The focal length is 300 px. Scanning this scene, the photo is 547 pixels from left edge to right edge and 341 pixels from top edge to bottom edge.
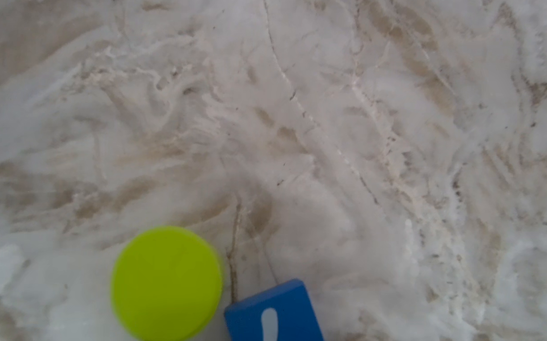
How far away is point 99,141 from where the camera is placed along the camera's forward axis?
0.402ft

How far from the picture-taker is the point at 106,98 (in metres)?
0.13

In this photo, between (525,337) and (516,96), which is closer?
(525,337)

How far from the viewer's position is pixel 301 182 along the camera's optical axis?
12.7 cm

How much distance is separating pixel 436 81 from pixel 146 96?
5.05 inches

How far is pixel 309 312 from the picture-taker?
101 millimetres

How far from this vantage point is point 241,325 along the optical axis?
9.8cm

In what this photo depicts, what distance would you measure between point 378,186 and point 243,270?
6.6 centimetres

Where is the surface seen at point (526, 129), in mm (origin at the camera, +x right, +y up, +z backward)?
(114, 16, -144)

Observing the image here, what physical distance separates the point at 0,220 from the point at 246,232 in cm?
9.5

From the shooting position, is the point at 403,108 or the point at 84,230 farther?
the point at 403,108

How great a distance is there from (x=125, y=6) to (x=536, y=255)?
204 mm

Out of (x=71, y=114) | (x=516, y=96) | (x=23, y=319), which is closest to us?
(x=23, y=319)

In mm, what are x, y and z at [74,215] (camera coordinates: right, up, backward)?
(-78, -17, -114)

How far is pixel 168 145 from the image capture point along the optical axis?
0.12 meters

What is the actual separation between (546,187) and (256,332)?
0.14 meters

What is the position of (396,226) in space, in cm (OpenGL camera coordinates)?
(5.1, -2.3, -12.7)

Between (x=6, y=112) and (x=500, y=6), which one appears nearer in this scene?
(x=6, y=112)

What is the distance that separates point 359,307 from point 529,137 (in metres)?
0.11

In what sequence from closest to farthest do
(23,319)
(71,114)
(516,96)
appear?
1. (23,319)
2. (71,114)
3. (516,96)

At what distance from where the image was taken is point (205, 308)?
78 mm

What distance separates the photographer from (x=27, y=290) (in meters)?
0.11

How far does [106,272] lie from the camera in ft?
0.36
